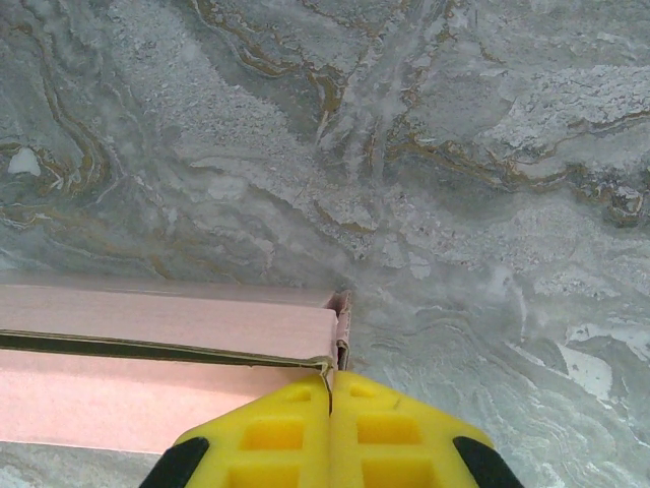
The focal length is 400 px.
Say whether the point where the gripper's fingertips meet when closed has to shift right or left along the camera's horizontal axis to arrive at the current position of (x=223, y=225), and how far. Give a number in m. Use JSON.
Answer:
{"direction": "left", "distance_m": 0.063}

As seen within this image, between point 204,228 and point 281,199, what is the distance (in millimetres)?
50

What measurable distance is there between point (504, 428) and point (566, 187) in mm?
143

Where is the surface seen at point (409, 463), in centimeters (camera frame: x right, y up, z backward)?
(1.3, -3.3, -5.9)

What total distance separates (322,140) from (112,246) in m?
0.145

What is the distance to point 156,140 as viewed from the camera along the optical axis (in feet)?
0.814

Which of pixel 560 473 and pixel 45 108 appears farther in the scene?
pixel 45 108

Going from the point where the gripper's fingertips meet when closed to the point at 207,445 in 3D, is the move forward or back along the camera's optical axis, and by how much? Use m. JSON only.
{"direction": "back", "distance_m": 0.030}

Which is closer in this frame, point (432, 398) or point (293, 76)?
point (432, 398)

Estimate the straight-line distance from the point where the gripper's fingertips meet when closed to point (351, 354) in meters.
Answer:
0.140

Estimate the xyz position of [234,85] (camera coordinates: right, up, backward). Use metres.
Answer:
(-0.058, 0.100, -0.249)

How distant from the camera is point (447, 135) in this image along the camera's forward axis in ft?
0.781

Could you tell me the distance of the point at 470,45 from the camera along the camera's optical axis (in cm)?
24.3

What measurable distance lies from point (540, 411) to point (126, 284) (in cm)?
25.0

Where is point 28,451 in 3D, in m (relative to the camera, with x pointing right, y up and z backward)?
(-0.177, -0.124, -0.235)

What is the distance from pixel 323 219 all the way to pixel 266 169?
0.153 ft

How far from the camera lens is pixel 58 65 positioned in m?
0.257

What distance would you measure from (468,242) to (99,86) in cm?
25.2

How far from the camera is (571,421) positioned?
22.0 centimetres

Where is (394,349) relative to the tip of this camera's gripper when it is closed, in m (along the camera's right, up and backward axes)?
(0.038, -0.025, -0.135)

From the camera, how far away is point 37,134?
0.253m

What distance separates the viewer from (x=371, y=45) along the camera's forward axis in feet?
0.808

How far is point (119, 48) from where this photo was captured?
25.5cm

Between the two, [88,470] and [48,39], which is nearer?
[88,470]

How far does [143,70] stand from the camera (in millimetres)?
253
